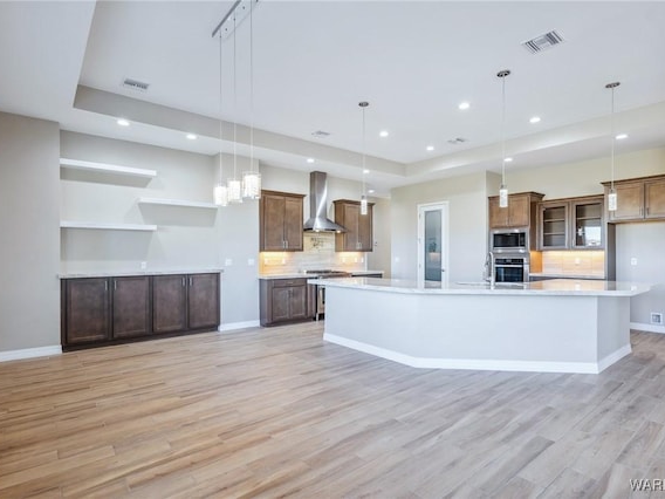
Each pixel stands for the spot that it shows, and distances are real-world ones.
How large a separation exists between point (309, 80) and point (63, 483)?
401cm

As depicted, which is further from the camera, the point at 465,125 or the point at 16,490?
the point at 465,125

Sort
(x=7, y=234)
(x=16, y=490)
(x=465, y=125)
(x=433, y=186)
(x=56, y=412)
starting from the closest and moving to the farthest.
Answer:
(x=16, y=490) < (x=56, y=412) < (x=7, y=234) < (x=465, y=125) < (x=433, y=186)

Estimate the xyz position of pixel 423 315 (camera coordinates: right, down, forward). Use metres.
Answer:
(1.00, 0.73, 4.18)

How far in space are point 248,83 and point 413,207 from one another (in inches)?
209

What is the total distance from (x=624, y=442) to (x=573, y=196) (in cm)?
527

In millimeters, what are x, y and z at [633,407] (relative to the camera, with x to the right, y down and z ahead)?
(2460, 1287, 3147)

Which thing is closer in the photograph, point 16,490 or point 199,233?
point 16,490

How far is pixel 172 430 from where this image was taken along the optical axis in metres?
2.68

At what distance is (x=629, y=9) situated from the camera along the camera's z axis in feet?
9.94

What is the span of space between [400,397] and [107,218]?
4.72 meters

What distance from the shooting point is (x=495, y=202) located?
24.1 feet

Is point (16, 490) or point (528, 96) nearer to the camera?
point (16, 490)

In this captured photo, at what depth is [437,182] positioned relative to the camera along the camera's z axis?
813 centimetres

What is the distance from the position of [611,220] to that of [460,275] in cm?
263

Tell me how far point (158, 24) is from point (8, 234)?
3141mm

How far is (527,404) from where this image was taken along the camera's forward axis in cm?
318

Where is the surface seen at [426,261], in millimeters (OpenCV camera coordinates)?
(2052, 268, 8273)

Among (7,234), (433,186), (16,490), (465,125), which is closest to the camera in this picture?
(16,490)

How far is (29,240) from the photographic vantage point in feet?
14.5

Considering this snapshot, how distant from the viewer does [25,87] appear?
12.1 feet

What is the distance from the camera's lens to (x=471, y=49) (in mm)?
3561

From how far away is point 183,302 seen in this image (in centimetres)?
564
